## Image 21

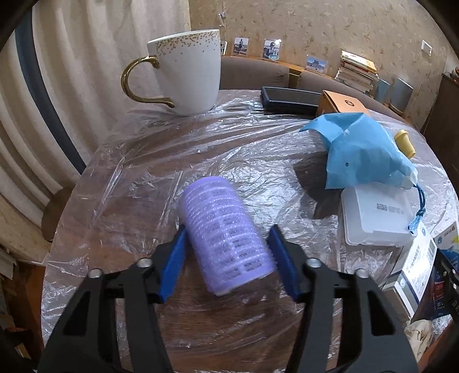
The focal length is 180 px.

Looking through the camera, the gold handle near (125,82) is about 13.6 centimeters away.
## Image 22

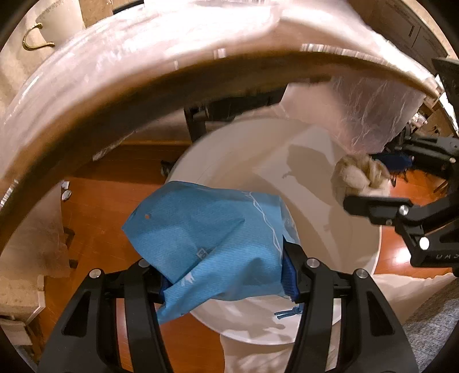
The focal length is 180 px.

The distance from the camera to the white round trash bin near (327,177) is 20.8 centimeters.
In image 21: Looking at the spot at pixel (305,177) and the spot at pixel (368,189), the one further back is the spot at pixel (305,177).
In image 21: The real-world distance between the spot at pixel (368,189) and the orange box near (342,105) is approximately 10.6 centimeters.
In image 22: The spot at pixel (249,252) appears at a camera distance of 7.2 centimeters.
